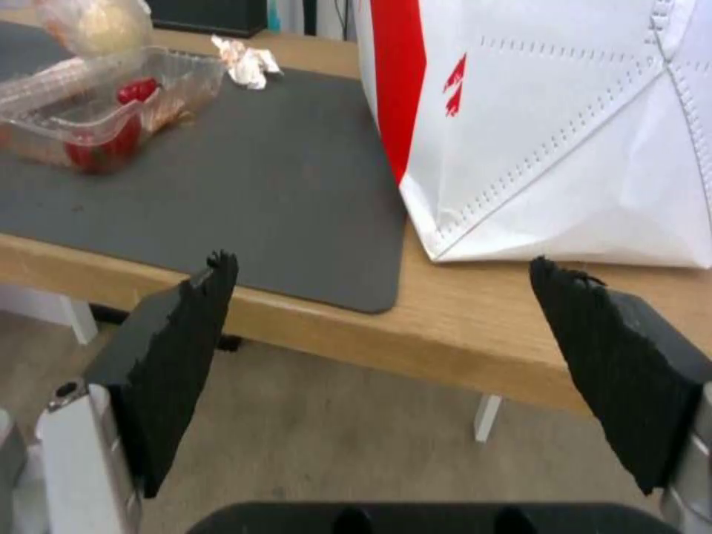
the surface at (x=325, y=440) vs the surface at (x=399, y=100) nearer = The surface at (x=399, y=100).
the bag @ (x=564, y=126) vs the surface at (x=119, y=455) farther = The bag @ (x=564, y=126).
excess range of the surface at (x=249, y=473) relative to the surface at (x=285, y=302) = 71.4 cm.
